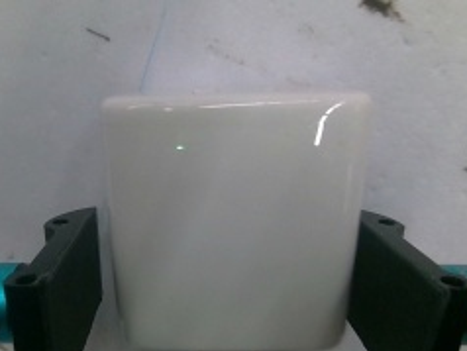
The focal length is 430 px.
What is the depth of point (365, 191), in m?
0.10
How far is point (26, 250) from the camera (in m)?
0.11
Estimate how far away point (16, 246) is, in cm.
10.8
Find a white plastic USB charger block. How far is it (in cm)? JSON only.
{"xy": [236, 169], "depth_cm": 6.8}
